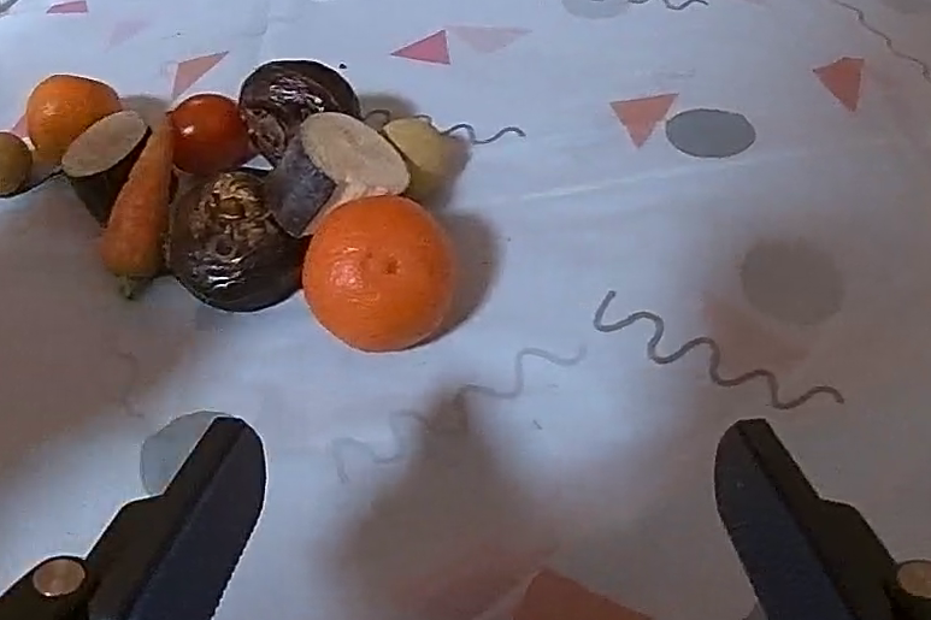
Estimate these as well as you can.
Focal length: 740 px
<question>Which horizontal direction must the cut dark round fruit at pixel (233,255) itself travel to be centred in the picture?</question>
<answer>Right.</answer>
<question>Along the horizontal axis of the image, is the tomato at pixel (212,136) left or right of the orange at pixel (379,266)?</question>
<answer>Left.</answer>
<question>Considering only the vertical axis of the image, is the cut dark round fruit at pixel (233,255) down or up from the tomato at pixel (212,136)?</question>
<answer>Down.</answer>
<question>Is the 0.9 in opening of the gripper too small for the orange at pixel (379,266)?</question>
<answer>Yes.</answer>
